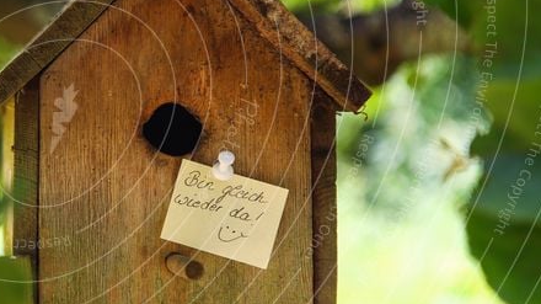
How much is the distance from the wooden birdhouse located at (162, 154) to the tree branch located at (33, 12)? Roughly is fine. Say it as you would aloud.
fifty centimetres
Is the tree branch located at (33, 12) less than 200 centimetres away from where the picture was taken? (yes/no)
yes
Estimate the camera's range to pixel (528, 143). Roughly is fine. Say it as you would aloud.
one hundred seven centimetres
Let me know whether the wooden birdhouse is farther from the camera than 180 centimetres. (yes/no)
no
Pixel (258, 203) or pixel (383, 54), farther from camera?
pixel (383, 54)
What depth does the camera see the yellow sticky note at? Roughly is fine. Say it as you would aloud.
ninety-three centimetres
